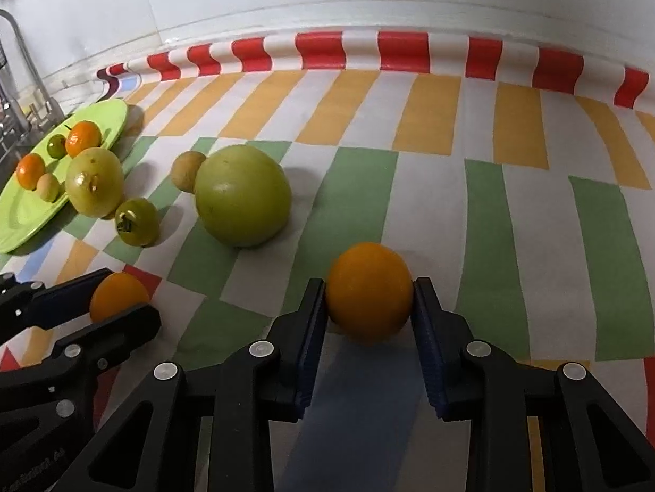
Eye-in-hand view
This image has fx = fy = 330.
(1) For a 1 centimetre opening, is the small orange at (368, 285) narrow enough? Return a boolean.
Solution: false
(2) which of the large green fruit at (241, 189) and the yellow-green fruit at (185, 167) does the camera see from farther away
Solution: the yellow-green fruit
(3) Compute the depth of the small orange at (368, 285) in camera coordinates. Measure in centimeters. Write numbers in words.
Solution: eleven centimetres
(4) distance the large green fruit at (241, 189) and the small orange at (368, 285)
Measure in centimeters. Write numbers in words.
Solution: seven centimetres
